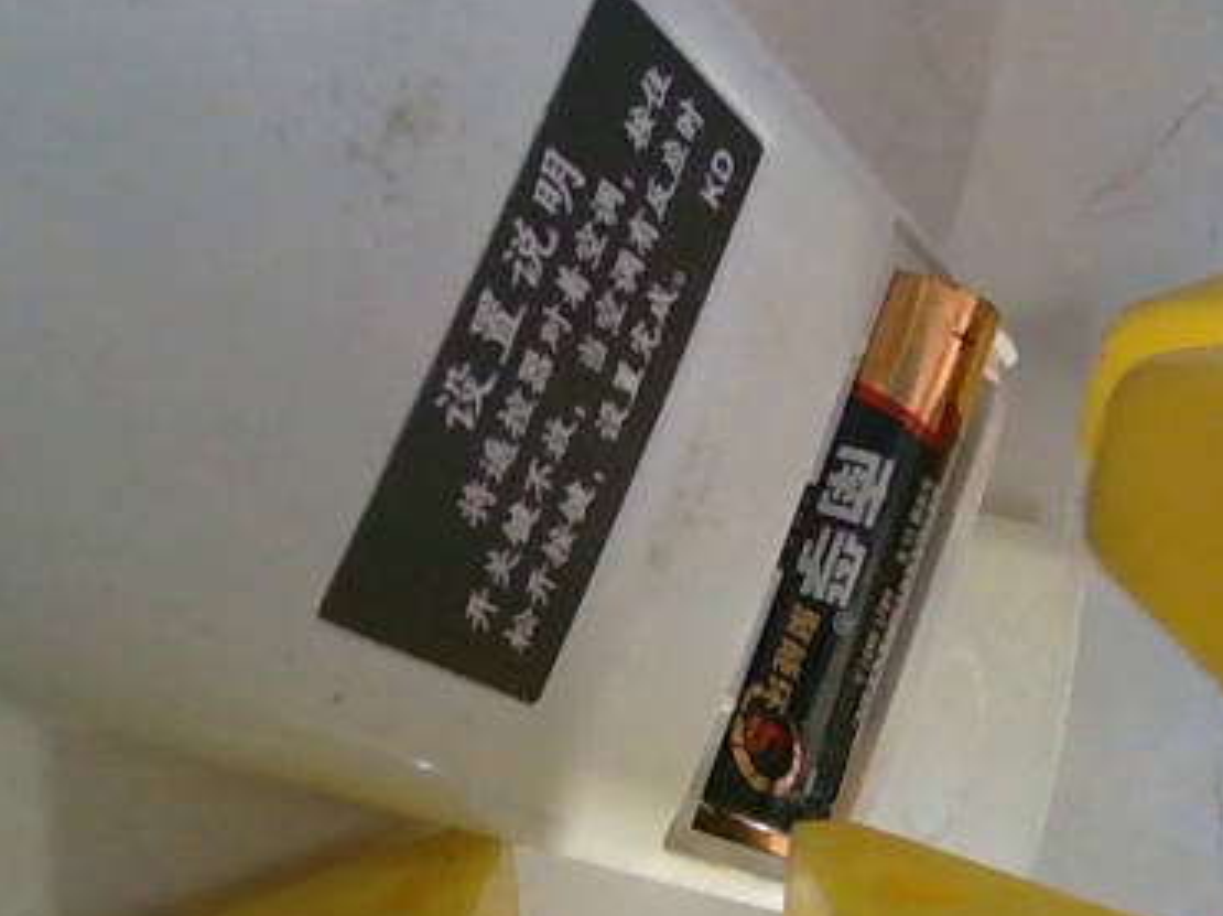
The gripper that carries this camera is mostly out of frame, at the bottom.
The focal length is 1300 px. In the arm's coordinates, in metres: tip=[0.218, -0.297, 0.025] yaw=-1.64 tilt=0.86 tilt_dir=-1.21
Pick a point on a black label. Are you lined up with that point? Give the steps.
Black label: pixel (543, 342)
Going straight down, the gripper lands at: (648, 888)
Error right in the image ~ -0.017 m
Error up in the image ~ 0.041 m
Image right, in the arm's axes = (cos(yaw), sin(yaw)) = (cos(-1.64), sin(-1.64)) = (-0.069, -0.998)
Image up, in the arm's axes = (-sin(yaw), cos(yaw)) = (0.998, -0.069)
Move = error right * image right + error up * image up = -0.017 * (-0.069, -0.998) + 0.041 * (0.998, -0.069) = (0.042, 0.014) m
New position = tip + move = (0.218, -0.297) + (0.042, 0.014) = (0.260, -0.283) m
Distance to move = sqrt(0.042**2 + 0.014**2) = 0.044 m
Lined up (within 0.02 m)? 0.044 >= 0.02, so no
